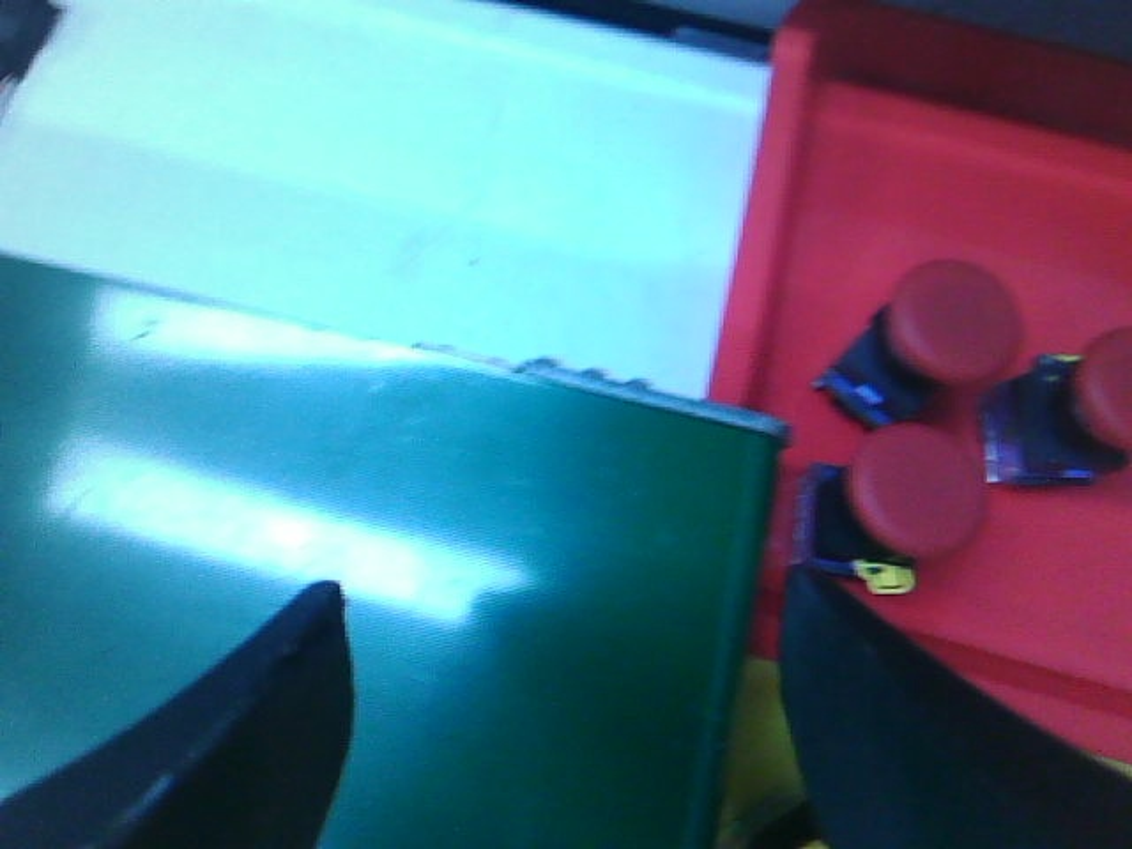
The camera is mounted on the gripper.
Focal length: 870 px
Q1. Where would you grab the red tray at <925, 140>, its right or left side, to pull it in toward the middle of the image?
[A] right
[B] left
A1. [B]

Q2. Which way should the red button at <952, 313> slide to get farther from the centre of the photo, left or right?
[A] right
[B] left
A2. [A]

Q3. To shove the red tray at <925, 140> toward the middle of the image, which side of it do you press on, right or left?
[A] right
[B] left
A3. [A]

